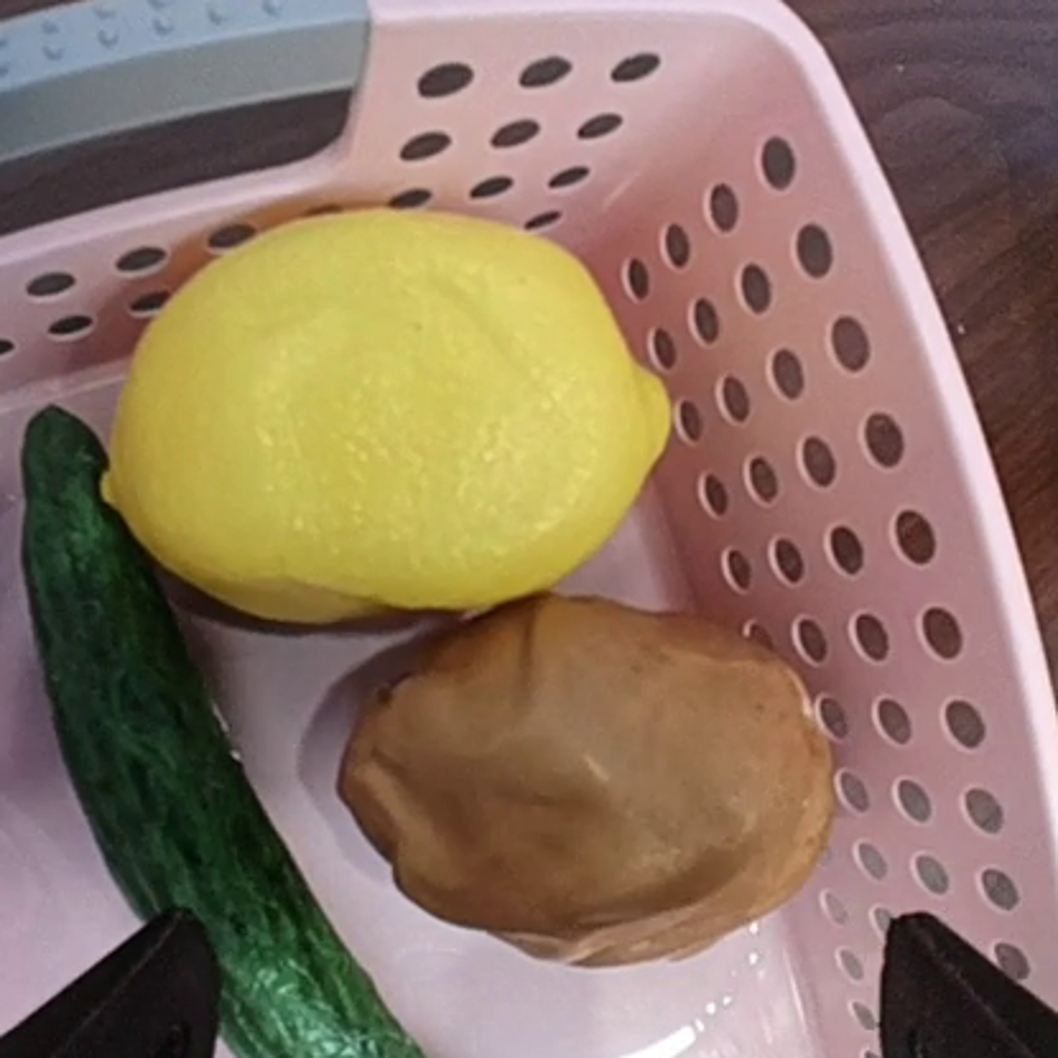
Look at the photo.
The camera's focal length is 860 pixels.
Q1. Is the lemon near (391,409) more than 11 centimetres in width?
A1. no

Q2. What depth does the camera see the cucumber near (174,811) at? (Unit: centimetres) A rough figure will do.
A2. Depth: 12 centimetres.

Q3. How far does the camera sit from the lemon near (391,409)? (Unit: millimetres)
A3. Roughly 107 millimetres from the viewpoint.

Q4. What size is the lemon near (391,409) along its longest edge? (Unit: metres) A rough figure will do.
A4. Somewhere around 0.08 metres.

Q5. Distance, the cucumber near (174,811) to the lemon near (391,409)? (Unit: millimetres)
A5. About 69 millimetres.

